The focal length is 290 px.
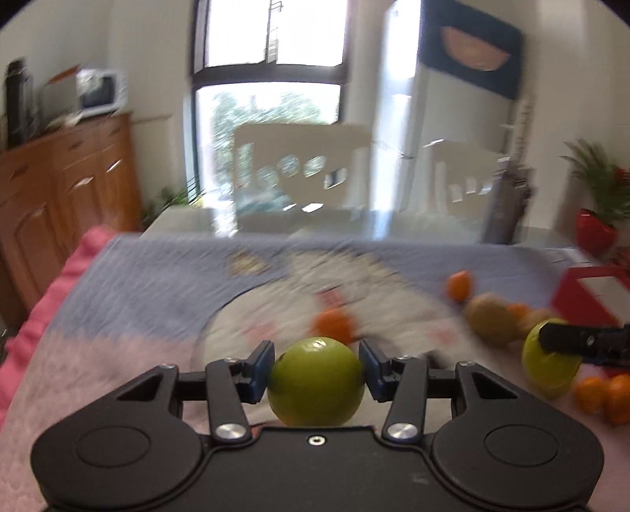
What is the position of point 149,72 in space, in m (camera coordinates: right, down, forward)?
(-1.062, -1.289, 1.306)

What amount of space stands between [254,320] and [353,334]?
0.099 m

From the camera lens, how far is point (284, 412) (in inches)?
4.24

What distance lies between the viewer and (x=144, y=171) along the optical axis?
166.7 cm

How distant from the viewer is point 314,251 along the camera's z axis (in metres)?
0.394

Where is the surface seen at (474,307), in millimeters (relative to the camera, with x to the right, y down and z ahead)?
(169, 35, 282)

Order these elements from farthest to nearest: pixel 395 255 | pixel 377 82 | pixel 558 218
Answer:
pixel 377 82, pixel 558 218, pixel 395 255

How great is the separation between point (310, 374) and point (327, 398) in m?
0.011

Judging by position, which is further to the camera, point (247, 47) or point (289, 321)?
point (247, 47)

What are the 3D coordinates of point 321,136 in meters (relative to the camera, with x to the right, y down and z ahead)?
(0.013, -0.346, 0.676)

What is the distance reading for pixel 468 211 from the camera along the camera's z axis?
2.516 feet

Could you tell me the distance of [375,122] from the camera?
1552 mm

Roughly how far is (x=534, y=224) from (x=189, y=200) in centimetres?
193.7

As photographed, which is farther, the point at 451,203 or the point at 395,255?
the point at 451,203

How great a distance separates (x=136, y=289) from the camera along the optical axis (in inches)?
11.74

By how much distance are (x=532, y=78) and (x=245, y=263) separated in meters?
1.406

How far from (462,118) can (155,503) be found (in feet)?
4.544

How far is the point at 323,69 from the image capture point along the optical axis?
1507mm

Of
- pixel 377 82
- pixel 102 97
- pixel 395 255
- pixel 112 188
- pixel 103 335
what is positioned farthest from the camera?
pixel 377 82

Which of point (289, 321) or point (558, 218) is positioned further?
point (558, 218)

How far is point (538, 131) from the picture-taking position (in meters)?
0.707

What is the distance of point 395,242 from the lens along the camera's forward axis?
0.429 meters

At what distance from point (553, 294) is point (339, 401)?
17.93 inches
